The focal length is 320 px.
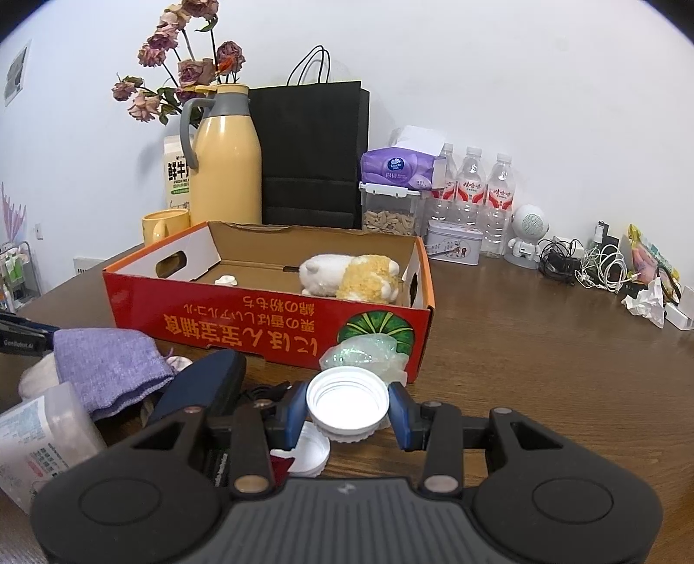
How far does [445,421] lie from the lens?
0.276 feet

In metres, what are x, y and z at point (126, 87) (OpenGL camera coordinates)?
(-0.518, 0.526, -0.473)

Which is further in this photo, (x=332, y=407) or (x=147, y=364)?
(x=147, y=364)

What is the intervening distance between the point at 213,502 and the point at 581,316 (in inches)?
20.76

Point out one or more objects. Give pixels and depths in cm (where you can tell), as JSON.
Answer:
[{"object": "crinkly plastic bag", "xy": [364, 355], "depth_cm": 19.9}, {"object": "red box", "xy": [260, 321], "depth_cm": 25.3}, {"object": "plastic bottle", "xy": [39, 438]}, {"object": "bigger white lid", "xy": [348, 403], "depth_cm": 12.1}, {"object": "purple cloth", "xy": [103, 369], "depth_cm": 19.2}]

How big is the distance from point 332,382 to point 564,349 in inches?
12.93

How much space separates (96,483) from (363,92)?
25.68 inches

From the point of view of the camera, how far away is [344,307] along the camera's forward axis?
0.23m

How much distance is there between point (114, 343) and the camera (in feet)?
0.72

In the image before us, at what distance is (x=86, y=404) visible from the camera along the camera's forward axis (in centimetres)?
16.2

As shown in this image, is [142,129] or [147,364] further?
[142,129]

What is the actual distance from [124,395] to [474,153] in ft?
2.24

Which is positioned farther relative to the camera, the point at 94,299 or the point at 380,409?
the point at 94,299

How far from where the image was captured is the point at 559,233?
1.997 feet

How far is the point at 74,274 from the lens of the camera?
1.03 metres

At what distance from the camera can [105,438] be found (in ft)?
0.56

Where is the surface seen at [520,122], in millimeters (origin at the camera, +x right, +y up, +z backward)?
(368, 405, -527)

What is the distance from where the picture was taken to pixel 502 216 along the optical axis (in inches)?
23.04
